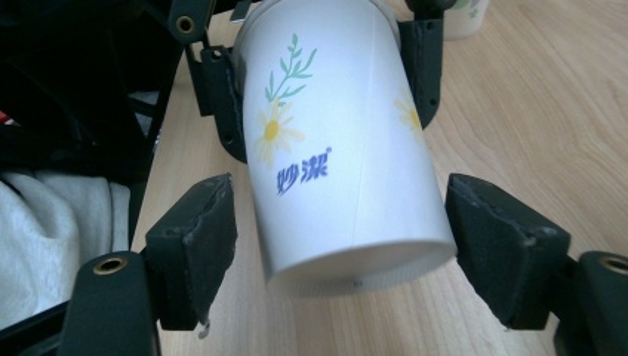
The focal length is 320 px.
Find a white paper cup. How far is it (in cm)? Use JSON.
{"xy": [344, 149], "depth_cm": 6.9}
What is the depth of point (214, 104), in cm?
10.8
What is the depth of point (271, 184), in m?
0.087
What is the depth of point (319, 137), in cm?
7.6
